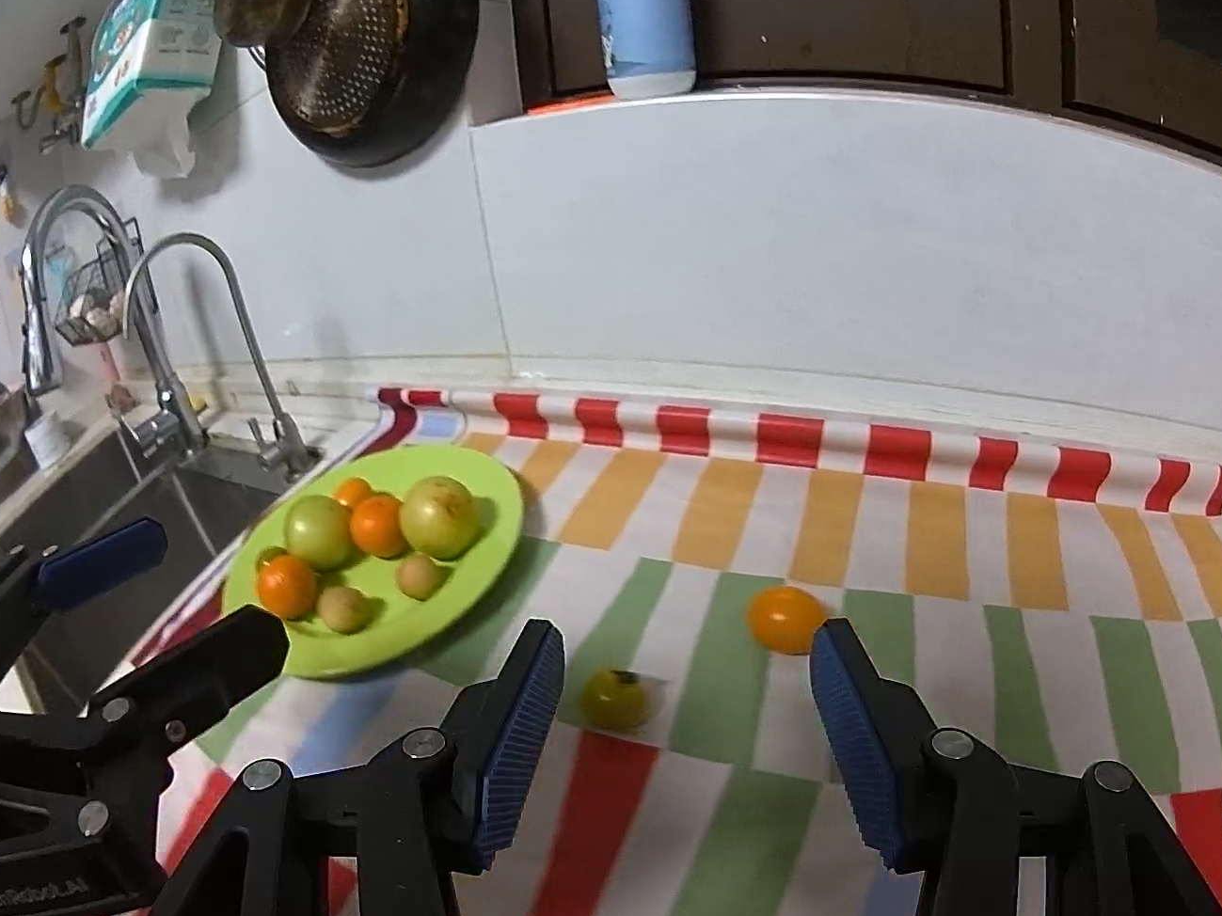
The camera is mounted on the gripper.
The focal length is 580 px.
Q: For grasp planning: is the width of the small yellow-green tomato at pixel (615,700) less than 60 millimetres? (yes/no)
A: yes
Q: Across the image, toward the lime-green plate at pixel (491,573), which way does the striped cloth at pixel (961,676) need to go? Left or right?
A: left
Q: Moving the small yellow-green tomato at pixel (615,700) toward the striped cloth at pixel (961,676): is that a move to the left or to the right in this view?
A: right
